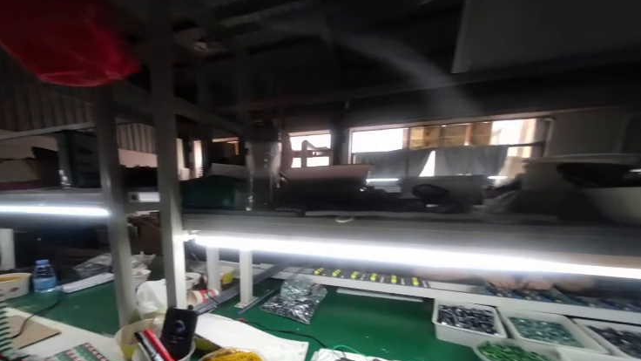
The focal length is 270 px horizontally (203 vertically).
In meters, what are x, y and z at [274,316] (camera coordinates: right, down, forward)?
(-0.134, 0.536, 0.723)

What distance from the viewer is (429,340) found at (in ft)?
2.260

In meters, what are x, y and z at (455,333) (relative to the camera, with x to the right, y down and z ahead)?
(0.333, 0.497, 0.637)

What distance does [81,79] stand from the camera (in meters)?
0.415

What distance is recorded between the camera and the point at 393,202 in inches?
18.97

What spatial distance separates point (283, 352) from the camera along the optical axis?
53.1 cm

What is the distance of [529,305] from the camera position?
80.2 cm

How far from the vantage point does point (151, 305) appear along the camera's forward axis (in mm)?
564

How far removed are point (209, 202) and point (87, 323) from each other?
0.655m

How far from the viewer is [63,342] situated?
0.496m

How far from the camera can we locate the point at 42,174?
71.2 centimetres

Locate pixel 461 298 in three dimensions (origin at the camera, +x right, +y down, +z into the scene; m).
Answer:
(0.427, 0.474, 0.820)

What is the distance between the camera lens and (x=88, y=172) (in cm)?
64.2
